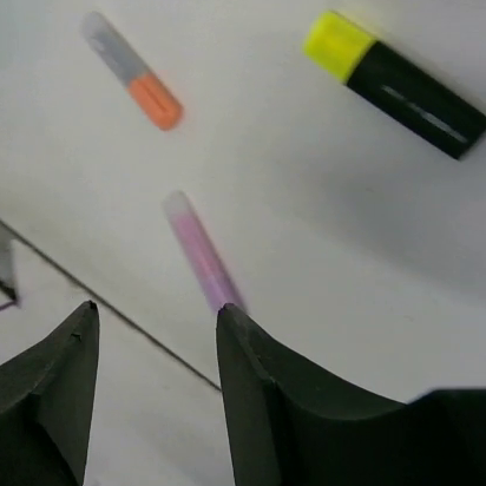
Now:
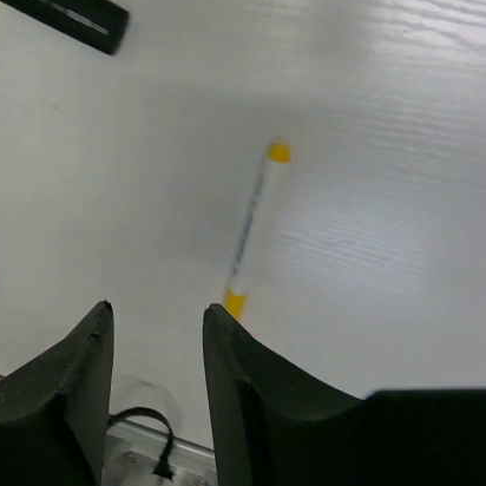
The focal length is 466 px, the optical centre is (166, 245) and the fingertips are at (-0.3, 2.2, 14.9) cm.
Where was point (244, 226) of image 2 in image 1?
out of view
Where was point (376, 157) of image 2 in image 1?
out of view
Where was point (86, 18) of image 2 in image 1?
[445, 123]
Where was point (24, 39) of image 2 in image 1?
[359, 122]
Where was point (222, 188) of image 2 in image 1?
out of view
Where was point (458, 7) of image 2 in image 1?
out of view
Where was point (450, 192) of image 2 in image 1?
out of view
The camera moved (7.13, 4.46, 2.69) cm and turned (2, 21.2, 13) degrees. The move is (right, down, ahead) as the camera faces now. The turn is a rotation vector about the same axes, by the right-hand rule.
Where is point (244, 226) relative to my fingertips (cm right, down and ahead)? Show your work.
In image 1: out of view, so can't triangulate
Depth by eye ≈ 27.0 cm
Right of the camera = (x - centre x) × depth / focal length = (244 - 166) × 27.0 / 466 = 4.5 cm
Down from the camera = (y - centre y) × depth / focal length = (226 - 245) × 27.0 / 466 = -1.1 cm
From the fingertips = (right, down, depth) - fingertips = (4.5, -1.1, 27.0) - (-0.3, 2.2, 14.9) = (4.8, -3.3, 12.1) cm
Between the fingers? no
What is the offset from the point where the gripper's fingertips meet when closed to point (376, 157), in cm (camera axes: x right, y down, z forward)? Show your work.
In image 1: out of view, so can't triangulate
Depth by eye ≈ 23.2 cm
Right of the camera = (x - centre x) × depth / focal length = (376 - 166) × 23.2 / 466 = 10.5 cm
Down from the camera = (y - centre y) × depth / focal length = (157 - 245) × 23.2 / 466 = -4.4 cm
From the fingertips = (right, down, depth) - fingertips = (10.5, -4.4, 23.2) - (-0.3, 2.2, 14.9) = (10.8, -6.6, 8.3) cm
Between the fingers? no
